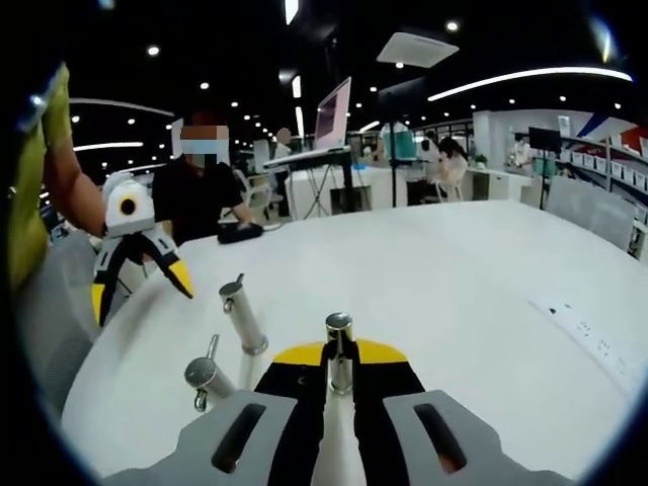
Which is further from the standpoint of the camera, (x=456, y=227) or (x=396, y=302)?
(x=456, y=227)

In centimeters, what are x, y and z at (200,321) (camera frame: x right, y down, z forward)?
(-15.4, 8.6, 20.0)

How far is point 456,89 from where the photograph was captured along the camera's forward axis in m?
3.222

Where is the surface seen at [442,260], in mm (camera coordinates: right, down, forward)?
(159, 20, 287)

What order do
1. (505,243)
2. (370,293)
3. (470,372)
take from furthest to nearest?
(505,243) > (370,293) > (470,372)

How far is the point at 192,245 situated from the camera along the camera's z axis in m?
0.450

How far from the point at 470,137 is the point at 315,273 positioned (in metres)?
6.530

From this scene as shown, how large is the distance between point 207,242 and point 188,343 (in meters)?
0.355

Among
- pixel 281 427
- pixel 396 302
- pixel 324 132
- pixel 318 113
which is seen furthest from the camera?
pixel 318 113

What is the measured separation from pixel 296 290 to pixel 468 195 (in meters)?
4.029

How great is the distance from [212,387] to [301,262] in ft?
0.837

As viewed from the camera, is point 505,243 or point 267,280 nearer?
point 267,280

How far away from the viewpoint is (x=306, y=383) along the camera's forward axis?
0.066 metres

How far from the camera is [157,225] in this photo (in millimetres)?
223

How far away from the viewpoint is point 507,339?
0.134 m

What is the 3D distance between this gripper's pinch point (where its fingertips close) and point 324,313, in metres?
0.087

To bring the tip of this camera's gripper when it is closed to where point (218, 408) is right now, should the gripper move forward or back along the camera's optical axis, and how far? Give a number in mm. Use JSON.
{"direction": "back", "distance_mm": 81}

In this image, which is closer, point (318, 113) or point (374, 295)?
point (374, 295)

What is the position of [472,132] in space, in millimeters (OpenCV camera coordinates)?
(3824, -3198, 4437)

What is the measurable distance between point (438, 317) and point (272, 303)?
17.9 cm

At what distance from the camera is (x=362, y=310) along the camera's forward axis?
8.27 inches

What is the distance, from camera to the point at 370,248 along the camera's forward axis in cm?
35.1

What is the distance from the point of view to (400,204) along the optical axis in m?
2.066

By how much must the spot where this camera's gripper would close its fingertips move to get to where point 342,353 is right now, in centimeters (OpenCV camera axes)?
(0.0, -0.1, -1.4)

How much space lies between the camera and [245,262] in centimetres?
33.9

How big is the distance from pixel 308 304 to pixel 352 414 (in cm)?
13.5

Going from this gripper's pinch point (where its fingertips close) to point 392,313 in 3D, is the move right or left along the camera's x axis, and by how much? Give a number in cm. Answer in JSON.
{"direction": "right", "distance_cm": 5.3}
